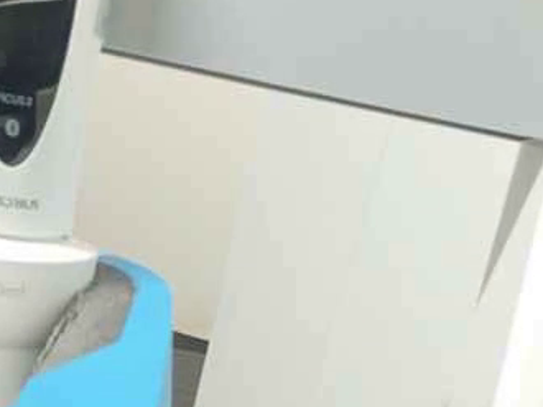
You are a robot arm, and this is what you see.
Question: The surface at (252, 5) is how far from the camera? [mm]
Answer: 175 mm

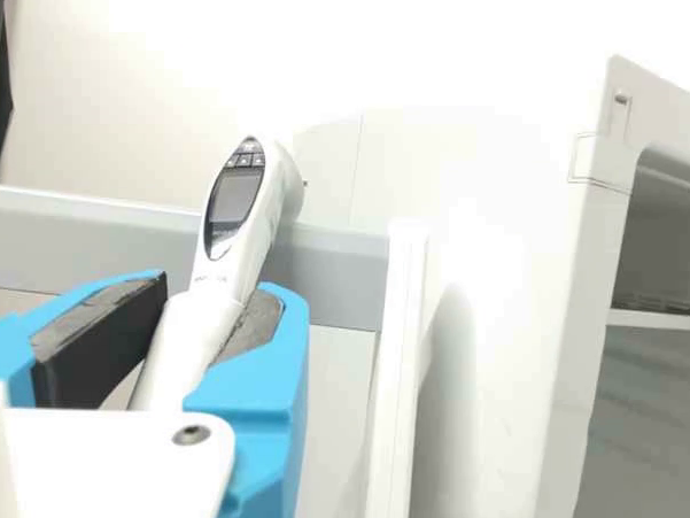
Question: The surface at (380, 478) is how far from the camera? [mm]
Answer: 233 mm

